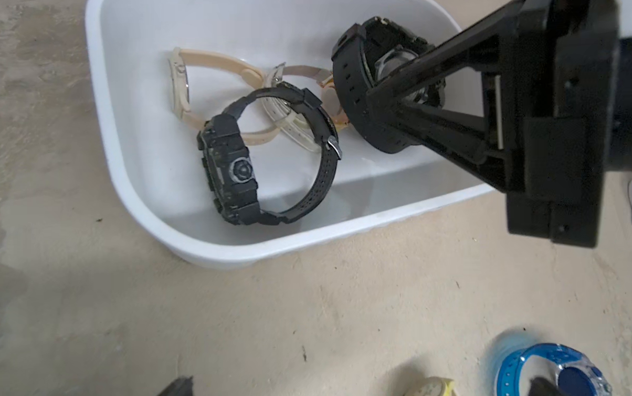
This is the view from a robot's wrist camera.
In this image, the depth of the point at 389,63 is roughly 21.2cm.
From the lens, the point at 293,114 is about 23.5cm away.
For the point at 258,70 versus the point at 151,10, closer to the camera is the point at 151,10.
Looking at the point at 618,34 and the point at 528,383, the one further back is the point at 528,383.
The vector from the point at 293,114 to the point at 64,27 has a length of 14.6cm.
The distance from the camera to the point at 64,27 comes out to 23.8cm.
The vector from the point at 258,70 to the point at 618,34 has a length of 20.3cm.
